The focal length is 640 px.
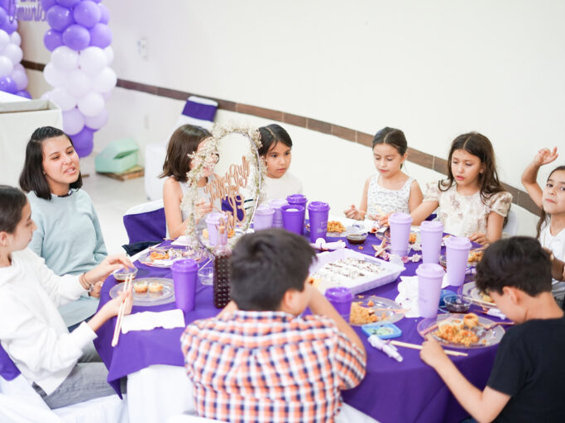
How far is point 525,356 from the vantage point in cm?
173

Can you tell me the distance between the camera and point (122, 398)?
86.8 inches

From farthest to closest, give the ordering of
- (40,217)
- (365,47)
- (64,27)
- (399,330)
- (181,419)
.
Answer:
(64,27) > (365,47) > (40,217) > (399,330) > (181,419)

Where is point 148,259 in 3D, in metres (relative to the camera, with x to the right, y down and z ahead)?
(-0.54, 0.20, 2.61)

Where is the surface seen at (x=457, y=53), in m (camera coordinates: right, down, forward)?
(1.08, -0.98, 3.94)

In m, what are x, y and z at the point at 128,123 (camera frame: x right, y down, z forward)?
(-1.83, -1.05, 7.65)

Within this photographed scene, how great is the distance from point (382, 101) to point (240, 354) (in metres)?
3.35

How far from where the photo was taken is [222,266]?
2140 millimetres

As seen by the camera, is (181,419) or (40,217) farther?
(40,217)

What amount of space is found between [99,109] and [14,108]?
1.20 meters

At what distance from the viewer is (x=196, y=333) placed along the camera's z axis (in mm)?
1679

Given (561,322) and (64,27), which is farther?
(64,27)

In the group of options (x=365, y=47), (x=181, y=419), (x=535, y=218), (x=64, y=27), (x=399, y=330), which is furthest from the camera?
(x=64, y=27)

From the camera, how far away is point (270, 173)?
358cm

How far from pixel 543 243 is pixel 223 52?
3.84m

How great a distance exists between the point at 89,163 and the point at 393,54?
15.1 ft

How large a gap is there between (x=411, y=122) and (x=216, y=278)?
8.70 feet

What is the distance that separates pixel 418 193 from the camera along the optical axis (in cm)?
366

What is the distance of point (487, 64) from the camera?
147 inches

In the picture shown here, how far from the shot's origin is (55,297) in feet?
8.30

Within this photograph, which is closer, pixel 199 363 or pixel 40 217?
pixel 199 363

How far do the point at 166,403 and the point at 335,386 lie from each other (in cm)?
64

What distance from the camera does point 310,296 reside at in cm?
188
